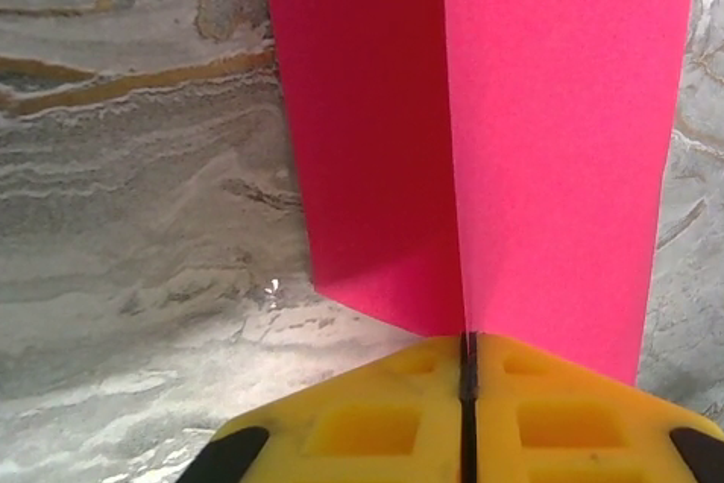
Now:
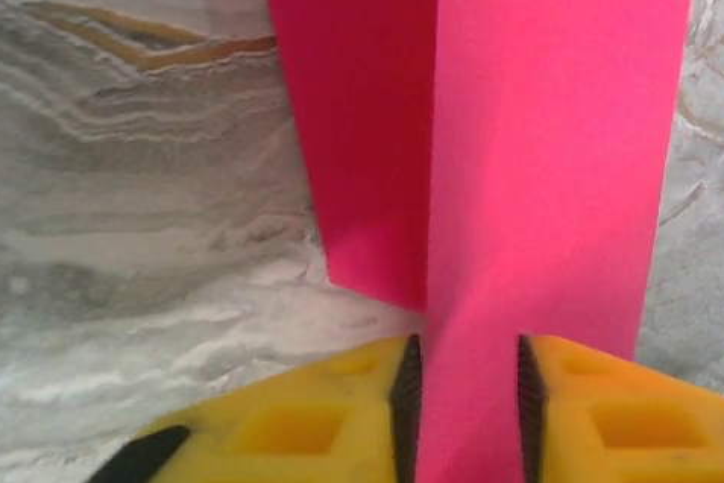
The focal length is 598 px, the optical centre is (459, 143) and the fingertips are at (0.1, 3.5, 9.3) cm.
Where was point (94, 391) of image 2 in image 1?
out of view
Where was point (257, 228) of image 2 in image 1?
[178, 286]
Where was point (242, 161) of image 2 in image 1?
[153, 213]
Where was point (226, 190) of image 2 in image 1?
[136, 246]
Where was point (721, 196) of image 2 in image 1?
out of view
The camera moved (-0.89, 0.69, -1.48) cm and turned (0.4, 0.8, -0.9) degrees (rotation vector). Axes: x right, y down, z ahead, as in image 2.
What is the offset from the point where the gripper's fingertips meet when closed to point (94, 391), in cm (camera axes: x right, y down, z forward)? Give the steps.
Same point in image 1: out of view, so can't triangulate
Estimated depth: about 9.6 cm
Right of the camera = (x - centre x) * depth / focal length = (94 - 459) * 9.6 / 598 = -5.9 cm
Down from the camera = (y - centre y) * depth / focal length = (391 - 143) * 9.6 / 598 = 4.0 cm
From the fingertips = (right, down, depth) - fingertips = (-5.9, 4.0, 9.6) - (0.1, 3.5, 9.3) = (-6.0, 0.5, 0.3) cm
Between the fingers? no
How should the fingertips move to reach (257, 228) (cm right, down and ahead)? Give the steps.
Same point in image 1: (178, 286)
Lens distortion: small
Corrected for the turn = (178, 286) rotated by (-0.4, -0.8, 0.9) degrees = (165, 287)
Shift in x = 165 - 257 = -92 px
Pixels from centre = 165 - 459 = -294 px
Depth = (focal length * move right - pixels from centre * move ahead) / shift = (598 * (-0.89) - (-294) * (-1.48)) / (-92) = (-532.22 - 435.12) / (-92) = -967.34 / (-92) = 10.5 cm
Right of the camera = (x - centre x) * depth / focal length = (257 - 459) * 10.5 / 598 = -3.5 cm
Down from the camera = (y - centre y) * depth / focal length = (228 - 143) * 10.5 / 598 = 1.5 cm
From the fingertips = (right, down, depth) - fingertips = (-3.5, 1.5, 10.5) - (0.1, 3.5, 9.3) = (-3.6, -2.0, 1.2) cm
Between the fingers? no
